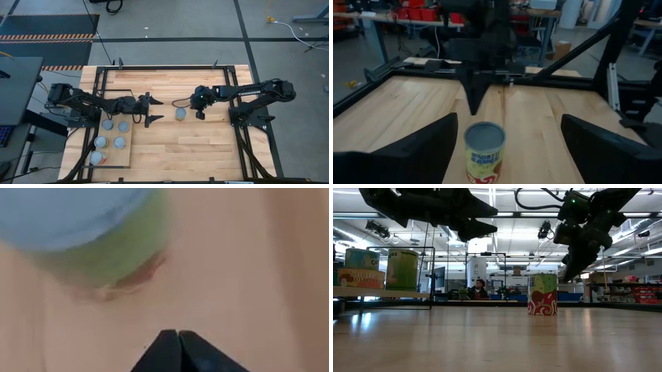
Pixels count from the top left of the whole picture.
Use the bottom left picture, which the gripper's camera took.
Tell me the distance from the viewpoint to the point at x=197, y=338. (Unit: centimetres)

10.2 cm.

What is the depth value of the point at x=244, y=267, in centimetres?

19.4 cm.

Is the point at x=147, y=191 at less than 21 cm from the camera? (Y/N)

Y.

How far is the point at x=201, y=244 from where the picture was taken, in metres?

0.198 m.

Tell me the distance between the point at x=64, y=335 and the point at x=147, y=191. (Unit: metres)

0.102 m.

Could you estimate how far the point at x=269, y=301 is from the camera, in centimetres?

19.1 cm.

